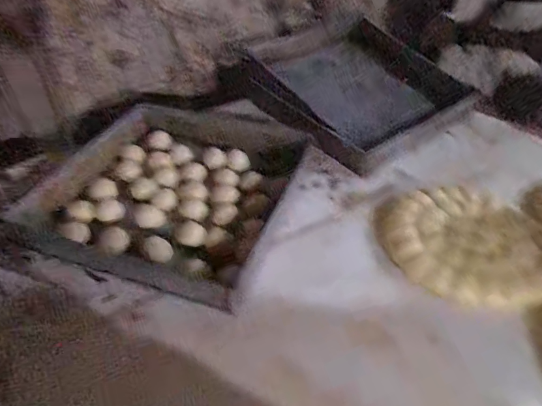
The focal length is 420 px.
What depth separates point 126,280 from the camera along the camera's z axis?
2.199 ft

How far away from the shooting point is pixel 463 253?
2.211 ft

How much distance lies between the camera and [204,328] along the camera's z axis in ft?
2.02

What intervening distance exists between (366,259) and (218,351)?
27.3cm

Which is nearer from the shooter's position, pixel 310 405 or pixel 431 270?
pixel 310 405

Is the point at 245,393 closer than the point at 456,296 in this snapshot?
Yes

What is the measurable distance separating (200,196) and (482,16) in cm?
84.3

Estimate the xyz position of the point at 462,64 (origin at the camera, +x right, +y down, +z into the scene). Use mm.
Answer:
(493, -357, 1073)

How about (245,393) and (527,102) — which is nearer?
(245,393)

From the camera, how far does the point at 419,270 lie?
2.136 ft

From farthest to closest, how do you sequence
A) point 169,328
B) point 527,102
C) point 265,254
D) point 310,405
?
1. point 527,102
2. point 265,254
3. point 169,328
4. point 310,405

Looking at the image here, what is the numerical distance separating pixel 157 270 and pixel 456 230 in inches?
19.58

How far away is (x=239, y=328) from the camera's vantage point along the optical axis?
0.61 meters

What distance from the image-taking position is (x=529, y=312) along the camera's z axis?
1.953 feet

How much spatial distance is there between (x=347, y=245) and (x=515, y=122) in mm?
649

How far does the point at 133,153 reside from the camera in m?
0.87

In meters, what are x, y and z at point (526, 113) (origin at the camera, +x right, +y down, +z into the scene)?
(0.642, -0.225, 1.047)

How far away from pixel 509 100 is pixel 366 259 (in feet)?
2.23

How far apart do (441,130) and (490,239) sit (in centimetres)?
34.4

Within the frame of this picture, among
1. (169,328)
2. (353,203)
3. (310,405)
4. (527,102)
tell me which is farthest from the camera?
(527,102)

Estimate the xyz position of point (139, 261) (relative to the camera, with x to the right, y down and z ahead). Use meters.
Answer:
(-0.214, 0.096, 0.698)

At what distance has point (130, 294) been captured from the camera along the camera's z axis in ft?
2.14

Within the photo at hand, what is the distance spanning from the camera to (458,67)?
1.07 m
